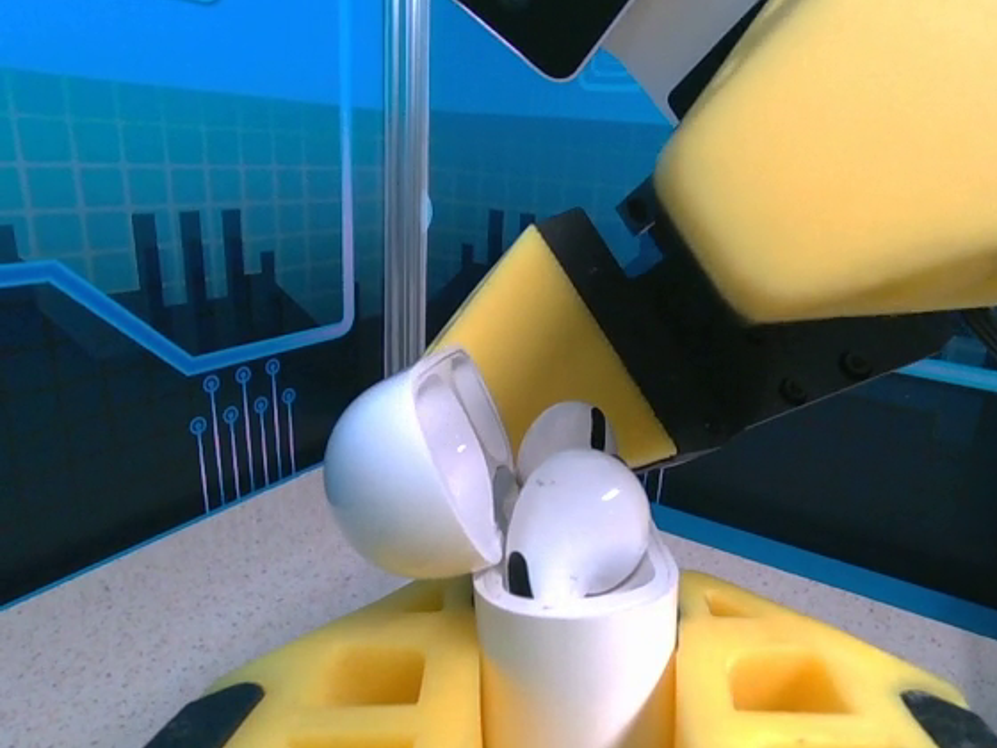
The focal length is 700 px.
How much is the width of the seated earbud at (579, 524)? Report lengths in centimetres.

1.3cm

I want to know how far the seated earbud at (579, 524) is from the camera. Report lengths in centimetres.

6.6cm

